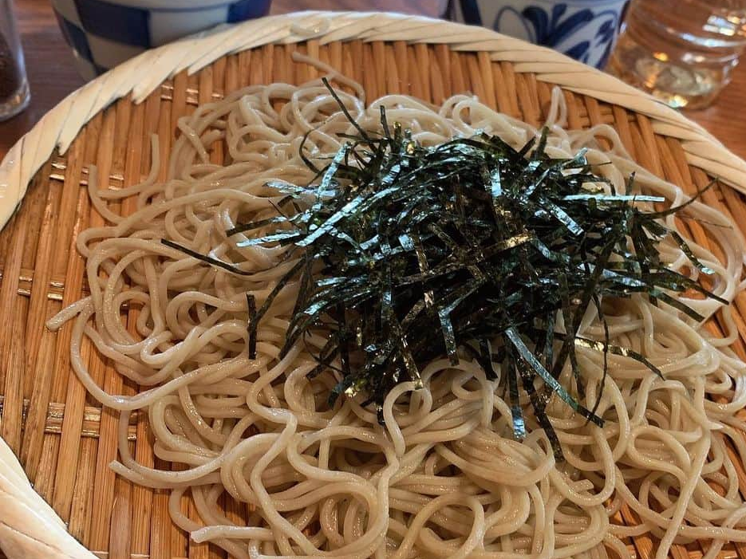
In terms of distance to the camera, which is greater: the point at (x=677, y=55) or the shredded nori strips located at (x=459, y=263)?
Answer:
the point at (x=677, y=55)
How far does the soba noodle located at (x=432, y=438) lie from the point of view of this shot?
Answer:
I'd estimate 12.1 in.
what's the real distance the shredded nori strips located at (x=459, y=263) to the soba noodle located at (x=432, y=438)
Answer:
Around 1.9 in, point to point.
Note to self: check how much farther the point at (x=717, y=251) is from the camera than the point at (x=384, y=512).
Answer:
The gap is 3.4 in.
